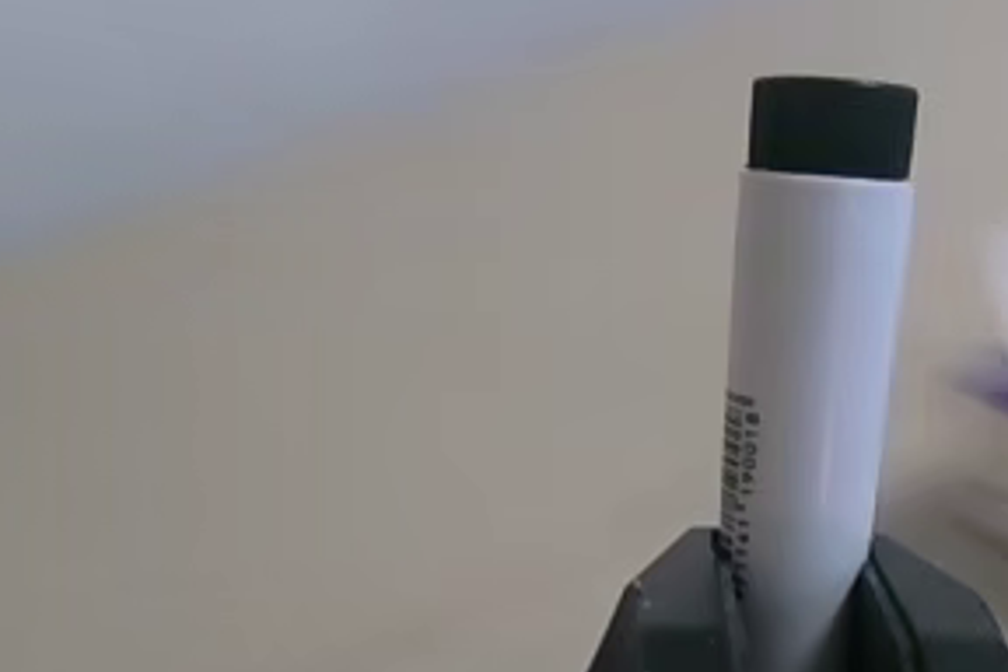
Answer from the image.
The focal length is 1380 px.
Physically, the black cap is about 1.4 cm in length.
